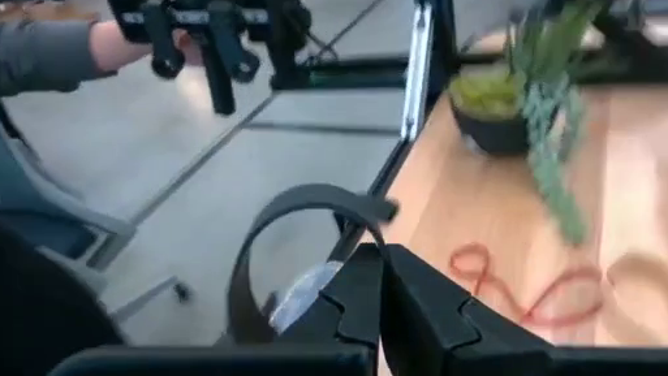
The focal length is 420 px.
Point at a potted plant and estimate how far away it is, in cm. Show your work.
Location: (511, 96)
Edges: (453, 111), (581, 120)
Span in pixels = √((581 − 453)² + (120 − 111)²) = 128 px
Actual span ≈ 10.9 cm
Distance = focal length × actual span ÷ span in pixels = 420 × 10.9 ÷ 128 = 35.8 cm
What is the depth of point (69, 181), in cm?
244.1
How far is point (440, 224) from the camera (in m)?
0.361
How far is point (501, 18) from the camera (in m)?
2.370
